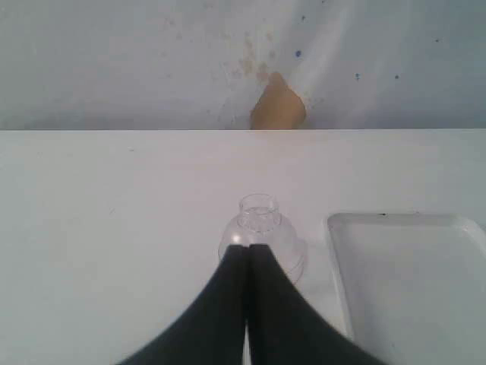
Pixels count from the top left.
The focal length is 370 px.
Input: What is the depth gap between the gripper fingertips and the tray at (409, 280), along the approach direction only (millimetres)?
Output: Roughly 209 millimetres.
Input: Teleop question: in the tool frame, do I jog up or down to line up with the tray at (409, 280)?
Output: The gripper should go down.
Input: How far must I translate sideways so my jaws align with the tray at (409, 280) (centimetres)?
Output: 16.4 centimetres right, more or less.
